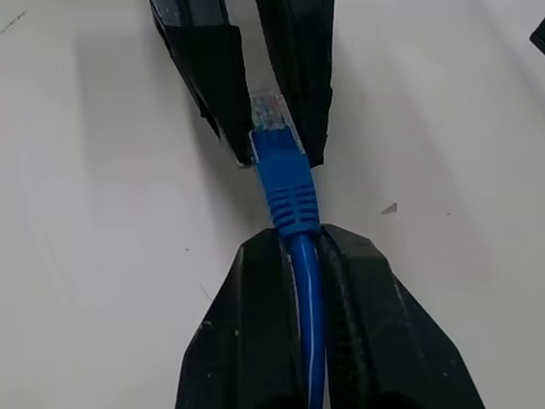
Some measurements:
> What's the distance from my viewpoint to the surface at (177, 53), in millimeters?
104mm
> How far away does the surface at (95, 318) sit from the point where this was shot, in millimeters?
135mm
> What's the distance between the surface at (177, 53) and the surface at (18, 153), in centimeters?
8.3cm
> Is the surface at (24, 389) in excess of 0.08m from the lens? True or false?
true
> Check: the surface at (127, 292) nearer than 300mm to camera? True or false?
true
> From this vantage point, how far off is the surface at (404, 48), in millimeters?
199mm
